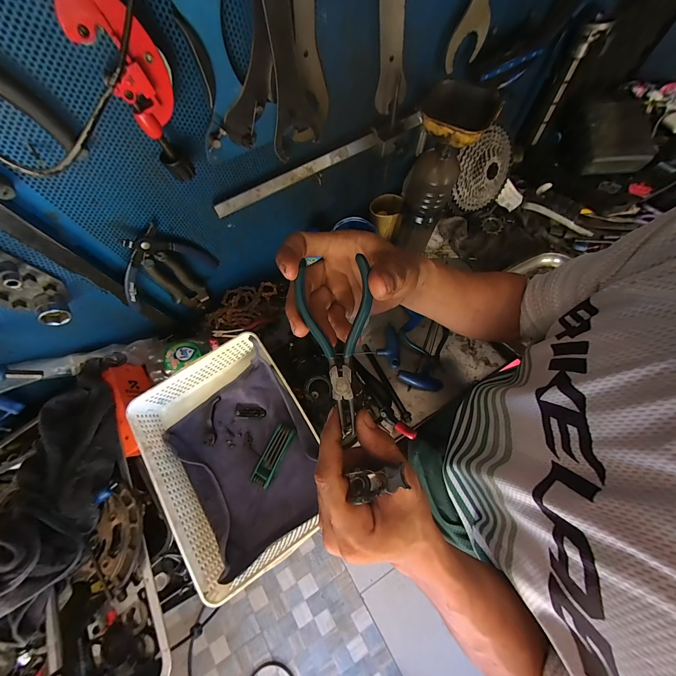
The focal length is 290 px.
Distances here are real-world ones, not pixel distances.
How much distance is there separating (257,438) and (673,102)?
46.41 inches

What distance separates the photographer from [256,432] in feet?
1.732

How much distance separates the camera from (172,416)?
53.8cm

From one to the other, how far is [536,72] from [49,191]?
791 millimetres

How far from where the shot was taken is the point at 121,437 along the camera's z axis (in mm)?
476

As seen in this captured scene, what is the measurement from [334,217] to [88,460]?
589 millimetres

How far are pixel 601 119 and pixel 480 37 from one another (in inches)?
15.88

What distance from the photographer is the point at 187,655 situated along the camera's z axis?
1.110m

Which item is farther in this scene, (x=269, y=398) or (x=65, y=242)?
(x=269, y=398)

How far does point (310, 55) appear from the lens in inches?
13.07

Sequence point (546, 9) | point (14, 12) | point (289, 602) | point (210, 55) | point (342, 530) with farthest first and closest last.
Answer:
point (289, 602) → point (546, 9) → point (210, 55) → point (14, 12) → point (342, 530)

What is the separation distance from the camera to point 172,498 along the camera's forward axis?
44.5 cm

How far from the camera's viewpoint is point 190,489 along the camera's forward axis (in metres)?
0.493

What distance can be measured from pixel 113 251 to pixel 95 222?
47 mm

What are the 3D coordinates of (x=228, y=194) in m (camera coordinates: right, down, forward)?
(-0.159, -0.209, 0.415)

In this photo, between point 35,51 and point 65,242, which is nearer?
point 35,51

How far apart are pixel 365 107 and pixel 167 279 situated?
16.00 inches

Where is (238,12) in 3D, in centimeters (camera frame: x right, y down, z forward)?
(-9.6, -31.3, 27.5)

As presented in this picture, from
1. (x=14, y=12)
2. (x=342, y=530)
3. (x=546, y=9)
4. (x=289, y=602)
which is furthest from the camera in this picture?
(x=289, y=602)

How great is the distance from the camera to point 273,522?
18.74 inches

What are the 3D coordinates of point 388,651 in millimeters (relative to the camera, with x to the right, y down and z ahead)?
(191, 1194, 1090)

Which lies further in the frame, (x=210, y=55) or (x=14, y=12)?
(x=210, y=55)

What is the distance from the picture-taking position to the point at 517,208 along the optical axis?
69.9 centimetres
